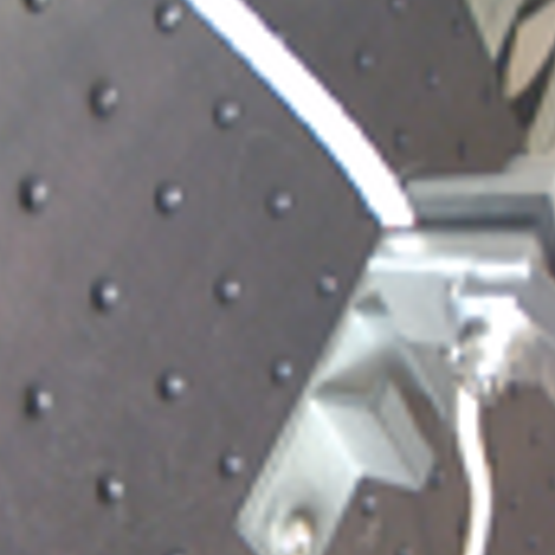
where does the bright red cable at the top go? it's white, not red, and runs down to the grey part
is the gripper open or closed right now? i can't tell, since it isn't clear from this view what the gripper's jaws are doing.
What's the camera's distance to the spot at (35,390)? Maybe 14.5 centimetres.
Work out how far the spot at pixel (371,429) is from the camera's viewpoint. Depth: 18.1 centimetres.
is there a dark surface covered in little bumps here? yes, there's a dark surface dotted with small raised bumps.
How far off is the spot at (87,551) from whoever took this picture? The camera is 15.3 centimetres from the spot at (87,551).
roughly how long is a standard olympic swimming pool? an olympic swimming pool is 50 metres long.
